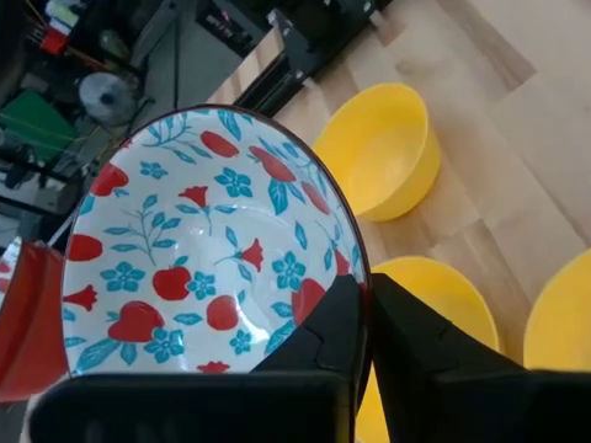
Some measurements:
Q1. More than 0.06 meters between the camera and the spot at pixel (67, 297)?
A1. Yes

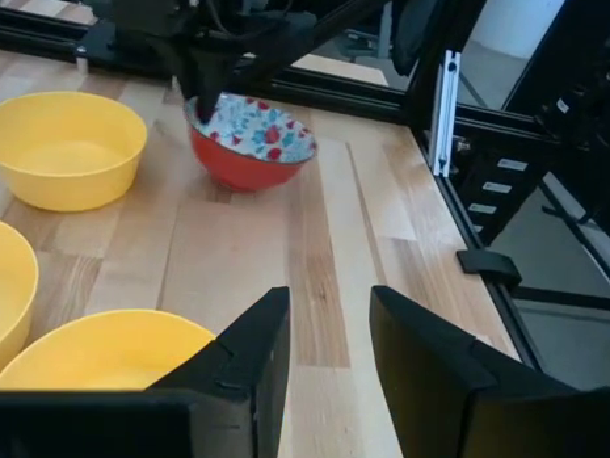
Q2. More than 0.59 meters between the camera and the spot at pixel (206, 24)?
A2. No

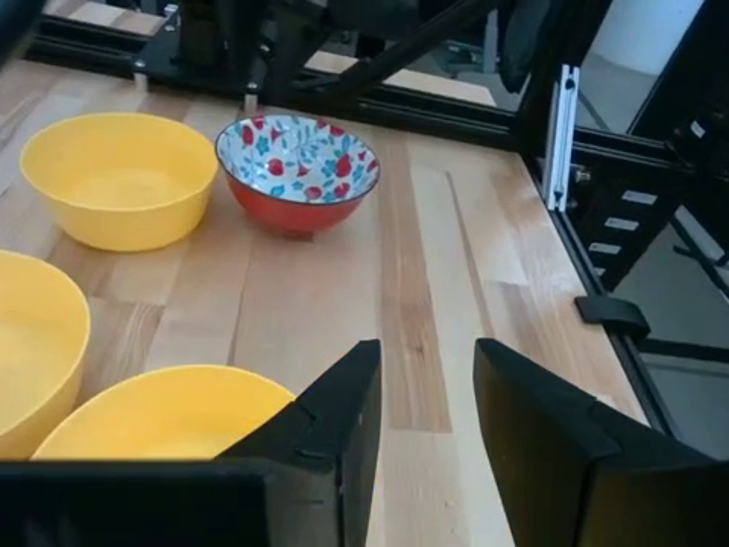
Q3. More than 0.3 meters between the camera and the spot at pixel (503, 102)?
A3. Yes

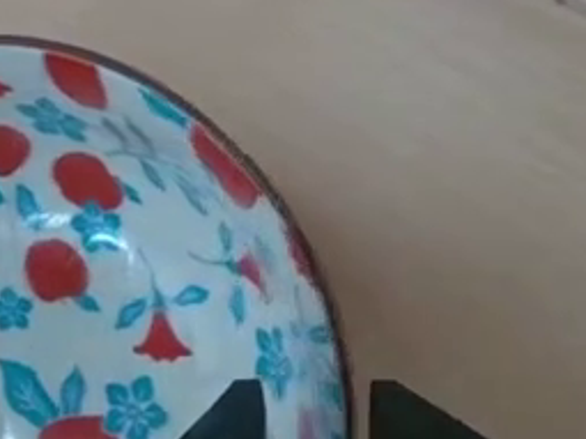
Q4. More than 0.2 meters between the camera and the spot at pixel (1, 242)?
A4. No

